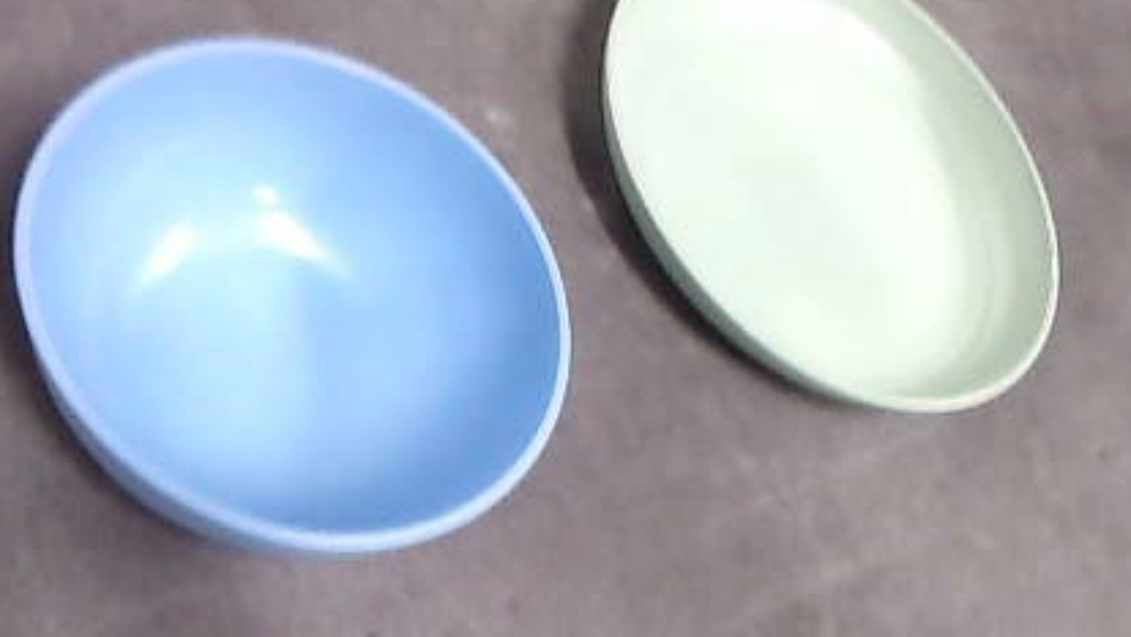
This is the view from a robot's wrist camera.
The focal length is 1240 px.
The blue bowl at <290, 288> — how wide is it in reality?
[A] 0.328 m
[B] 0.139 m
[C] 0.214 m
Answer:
[B]
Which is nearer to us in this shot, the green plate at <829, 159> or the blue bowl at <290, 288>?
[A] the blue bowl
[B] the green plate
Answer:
[A]
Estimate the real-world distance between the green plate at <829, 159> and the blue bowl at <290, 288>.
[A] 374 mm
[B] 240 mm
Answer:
[B]
